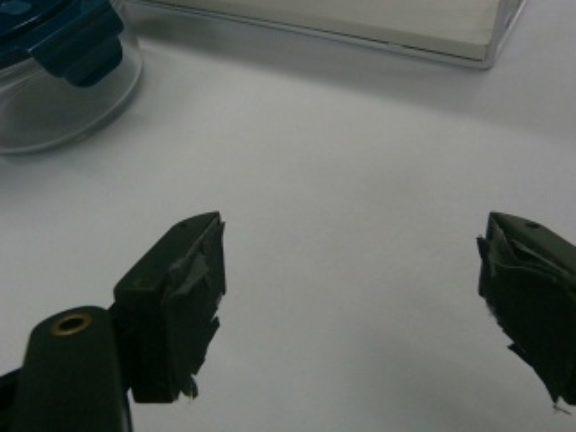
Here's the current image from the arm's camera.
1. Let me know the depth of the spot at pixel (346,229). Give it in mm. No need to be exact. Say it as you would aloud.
one hundred eighty-two millimetres
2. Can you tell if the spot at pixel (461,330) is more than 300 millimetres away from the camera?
no
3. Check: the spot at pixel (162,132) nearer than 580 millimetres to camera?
yes
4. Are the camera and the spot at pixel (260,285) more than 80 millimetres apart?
yes
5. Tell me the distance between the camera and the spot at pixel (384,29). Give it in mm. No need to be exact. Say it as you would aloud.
two hundred forty-three millimetres
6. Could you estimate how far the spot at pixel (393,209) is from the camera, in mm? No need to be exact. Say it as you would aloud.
one hundred eighty-three millimetres
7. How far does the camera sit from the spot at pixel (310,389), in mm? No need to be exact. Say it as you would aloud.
one hundred forty-five millimetres
